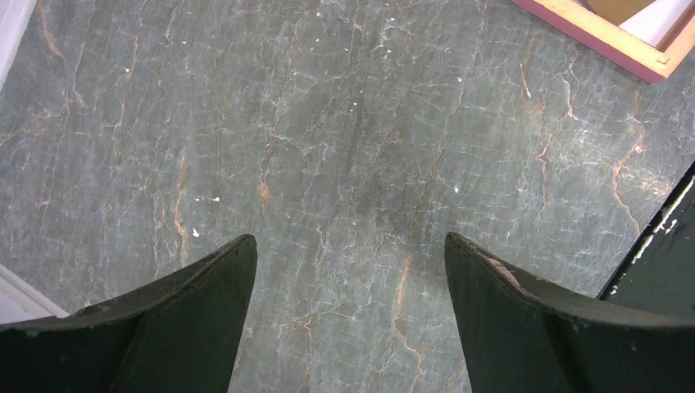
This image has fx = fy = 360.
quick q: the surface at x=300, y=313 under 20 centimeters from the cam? nope
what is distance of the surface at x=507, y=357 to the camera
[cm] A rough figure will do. Its depth is about 9 centimeters.
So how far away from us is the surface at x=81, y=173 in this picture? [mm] It's roughly 425 millimeters from the lens.
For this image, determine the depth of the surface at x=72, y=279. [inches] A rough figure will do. It's roughly 17 inches from the lens.
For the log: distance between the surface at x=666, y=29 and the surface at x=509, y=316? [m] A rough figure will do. I get 0.35 meters.
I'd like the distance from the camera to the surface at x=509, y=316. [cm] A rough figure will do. Estimated at 9 centimeters.
